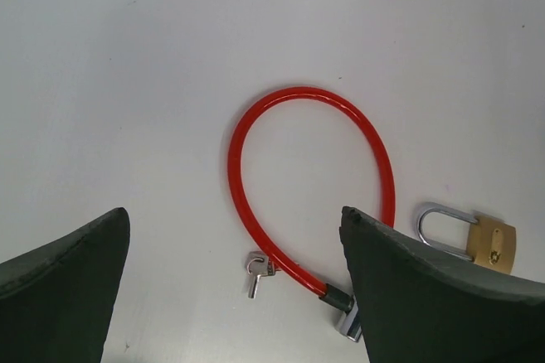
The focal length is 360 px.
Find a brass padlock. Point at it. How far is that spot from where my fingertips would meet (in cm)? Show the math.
Where the fingertips would meet: pixel (234, 215), depth ≈ 14.9 cm
Brass padlock: pixel (491, 244), depth ≈ 37.1 cm
Ahead = object depth - fingertip depth = 37.1 - 14.9 = 22.2 cm
Right of the fingertips ≈ 26.7 cm
Down from the fingertips ≈ 5.7 cm
Total distance = sqrt(ahead^2 + right^2 + down^2) = sqrt(22.2^2 + 26.7^2 + 5.7^2) = 35.2 cm
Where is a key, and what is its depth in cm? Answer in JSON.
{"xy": [259, 264], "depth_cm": 33.2}
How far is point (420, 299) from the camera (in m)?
0.084
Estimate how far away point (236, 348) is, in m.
0.324
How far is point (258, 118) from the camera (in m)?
0.357
